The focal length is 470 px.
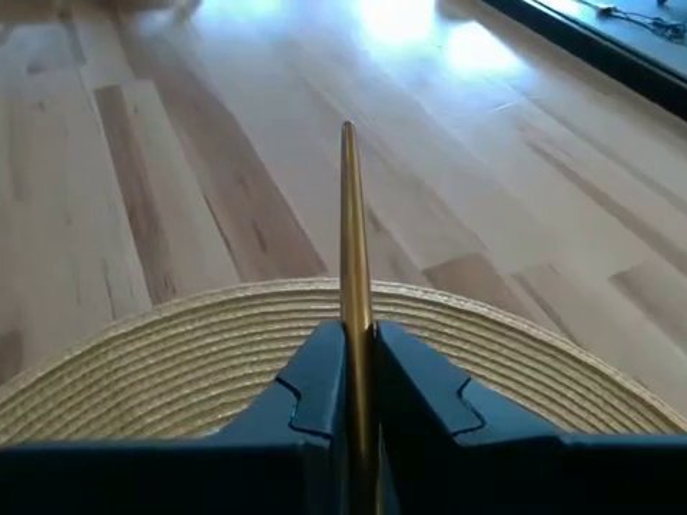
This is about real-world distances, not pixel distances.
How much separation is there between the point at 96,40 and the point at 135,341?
12.46 inches

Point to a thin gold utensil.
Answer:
(351, 228)

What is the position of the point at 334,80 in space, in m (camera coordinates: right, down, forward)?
(-0.008, -0.142, 0.373)

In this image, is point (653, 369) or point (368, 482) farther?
point (653, 369)

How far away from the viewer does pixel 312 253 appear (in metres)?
0.249

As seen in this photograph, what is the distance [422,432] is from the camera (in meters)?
0.070

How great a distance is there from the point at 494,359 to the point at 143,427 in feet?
0.502

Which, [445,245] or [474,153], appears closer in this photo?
[445,245]

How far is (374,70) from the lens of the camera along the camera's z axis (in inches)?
15.29

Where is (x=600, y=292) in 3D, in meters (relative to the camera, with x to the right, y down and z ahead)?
(0.134, 0.018, 0.248)

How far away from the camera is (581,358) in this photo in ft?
0.710

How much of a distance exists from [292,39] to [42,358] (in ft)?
1.115

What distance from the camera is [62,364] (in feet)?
0.633

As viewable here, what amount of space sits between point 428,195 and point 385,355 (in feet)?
0.701

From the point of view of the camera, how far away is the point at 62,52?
372 mm

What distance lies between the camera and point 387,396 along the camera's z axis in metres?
0.088

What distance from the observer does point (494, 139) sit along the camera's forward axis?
33.5 centimetres

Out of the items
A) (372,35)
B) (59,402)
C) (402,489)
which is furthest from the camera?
(372,35)
